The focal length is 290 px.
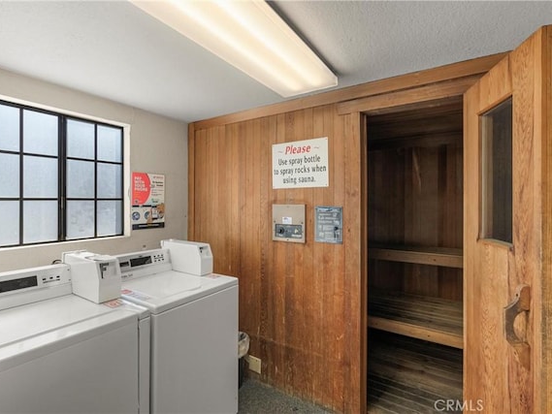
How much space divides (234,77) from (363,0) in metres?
0.90

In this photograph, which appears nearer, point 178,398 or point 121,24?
point 121,24

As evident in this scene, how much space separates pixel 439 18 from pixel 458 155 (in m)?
1.96

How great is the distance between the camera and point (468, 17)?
1.27m

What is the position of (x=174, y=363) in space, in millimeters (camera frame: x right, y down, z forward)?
(-533, 814, 1475)

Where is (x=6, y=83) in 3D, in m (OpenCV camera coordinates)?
(-1.62, -0.74, 1.66)

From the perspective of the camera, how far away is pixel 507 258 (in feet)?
3.81

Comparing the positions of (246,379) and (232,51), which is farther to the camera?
(246,379)

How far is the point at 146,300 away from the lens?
1470 millimetres

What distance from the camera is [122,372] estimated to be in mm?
1257

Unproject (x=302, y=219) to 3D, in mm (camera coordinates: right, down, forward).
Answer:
(196, 96, 2197)

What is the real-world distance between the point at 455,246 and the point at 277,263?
185 cm

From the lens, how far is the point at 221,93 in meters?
2.08

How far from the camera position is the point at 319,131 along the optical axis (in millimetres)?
2140

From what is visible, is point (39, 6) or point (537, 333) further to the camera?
point (39, 6)

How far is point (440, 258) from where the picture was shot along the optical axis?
7.89 ft

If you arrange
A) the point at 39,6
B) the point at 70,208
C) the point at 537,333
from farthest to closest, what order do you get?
the point at 70,208 > the point at 39,6 > the point at 537,333

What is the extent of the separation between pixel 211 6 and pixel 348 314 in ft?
6.35

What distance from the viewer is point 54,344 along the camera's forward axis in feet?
3.44

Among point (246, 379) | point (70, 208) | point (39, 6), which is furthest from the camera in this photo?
point (246, 379)

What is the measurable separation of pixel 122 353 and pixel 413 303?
2460 millimetres

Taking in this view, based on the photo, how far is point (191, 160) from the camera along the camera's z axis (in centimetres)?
284

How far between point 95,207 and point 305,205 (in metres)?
1.65
